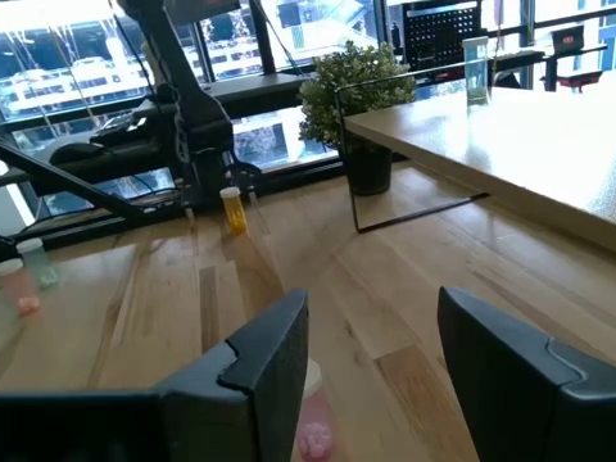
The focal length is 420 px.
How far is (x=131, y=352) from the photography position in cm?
39.9

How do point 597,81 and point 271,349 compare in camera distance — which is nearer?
point 271,349

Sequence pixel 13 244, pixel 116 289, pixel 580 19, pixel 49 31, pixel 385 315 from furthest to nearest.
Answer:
pixel 580 19 > pixel 49 31 > pixel 13 244 > pixel 116 289 > pixel 385 315

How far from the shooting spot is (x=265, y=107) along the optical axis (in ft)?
3.564

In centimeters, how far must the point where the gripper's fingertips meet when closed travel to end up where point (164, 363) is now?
31.9

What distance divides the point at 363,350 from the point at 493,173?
0.590ft

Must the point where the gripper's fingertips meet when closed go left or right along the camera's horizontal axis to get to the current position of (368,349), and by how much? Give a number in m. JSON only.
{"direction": "right", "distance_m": 0.032}

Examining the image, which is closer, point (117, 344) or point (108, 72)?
point (117, 344)

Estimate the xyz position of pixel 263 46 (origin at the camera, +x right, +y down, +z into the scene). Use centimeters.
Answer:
(-15.3, -64.7, 147.4)

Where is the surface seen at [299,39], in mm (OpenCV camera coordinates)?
(-61, -1516, 3293)

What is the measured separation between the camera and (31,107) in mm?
3173

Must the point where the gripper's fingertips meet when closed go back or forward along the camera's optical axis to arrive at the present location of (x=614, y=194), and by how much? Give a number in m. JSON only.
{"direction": "forward", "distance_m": 0.075}

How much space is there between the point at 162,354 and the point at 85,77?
3.337m

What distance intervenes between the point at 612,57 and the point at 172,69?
5087mm

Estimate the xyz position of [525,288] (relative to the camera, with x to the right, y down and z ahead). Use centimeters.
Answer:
(20.1, 5.3, 37.0)

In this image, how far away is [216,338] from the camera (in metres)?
0.394

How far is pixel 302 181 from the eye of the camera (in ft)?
2.517

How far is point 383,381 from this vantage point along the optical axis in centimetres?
30.5

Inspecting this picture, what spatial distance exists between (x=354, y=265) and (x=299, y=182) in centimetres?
33.0

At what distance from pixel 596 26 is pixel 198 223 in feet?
16.288

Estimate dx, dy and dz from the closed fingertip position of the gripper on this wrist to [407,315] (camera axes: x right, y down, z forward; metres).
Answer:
(0.071, 0.057, 0.262)

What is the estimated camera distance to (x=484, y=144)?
0.289 meters

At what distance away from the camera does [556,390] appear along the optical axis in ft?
0.185

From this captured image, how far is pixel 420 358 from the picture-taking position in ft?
1.046

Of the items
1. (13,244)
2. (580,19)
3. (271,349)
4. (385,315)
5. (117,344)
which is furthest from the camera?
(580,19)

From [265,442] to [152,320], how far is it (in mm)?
414

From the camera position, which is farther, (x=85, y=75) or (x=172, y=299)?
(x=85, y=75)
